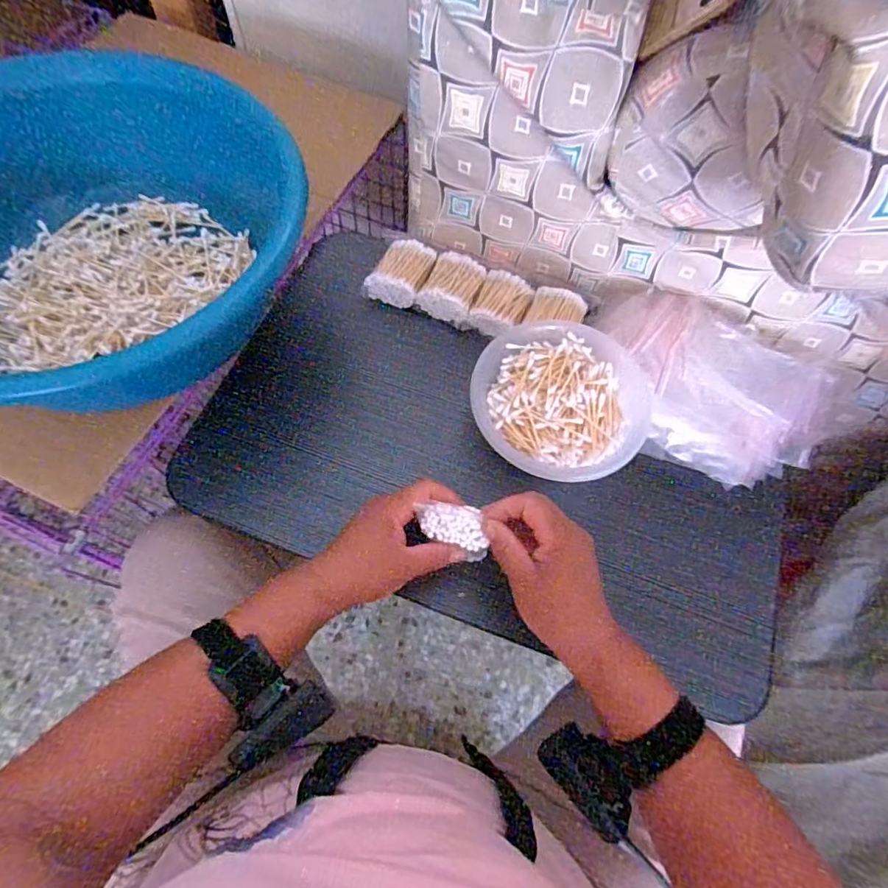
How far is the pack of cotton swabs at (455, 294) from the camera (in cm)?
58.2
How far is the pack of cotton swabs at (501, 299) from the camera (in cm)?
57.6
